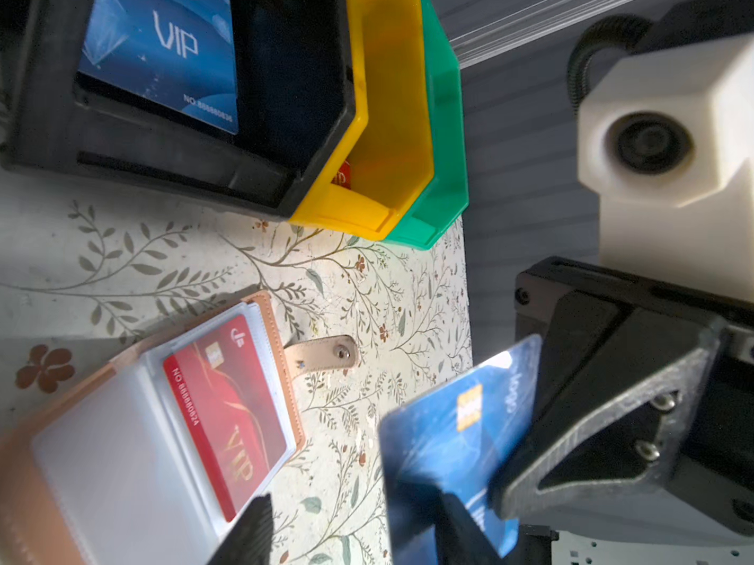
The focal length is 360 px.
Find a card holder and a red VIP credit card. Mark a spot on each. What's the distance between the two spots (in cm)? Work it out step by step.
Card holder: pixel (7, 490), depth ≈ 11.6 cm
Red VIP credit card: pixel (215, 370), depth ≈ 17.7 cm
Difference in the image plane ≈ 5.3 cm
Depth difference = 17.7 − 11.6 = 6.1 cm
Total distance = √(difference in the image plane² + depth difference²) = √(5.3² + 6.1²) = 8.1 cm
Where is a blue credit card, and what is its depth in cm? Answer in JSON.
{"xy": [158, 46], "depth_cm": 14.8}
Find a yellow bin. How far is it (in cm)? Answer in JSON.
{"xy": [391, 154], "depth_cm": 27.1}
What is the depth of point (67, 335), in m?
0.133
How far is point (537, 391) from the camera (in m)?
0.111
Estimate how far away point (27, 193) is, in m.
0.125
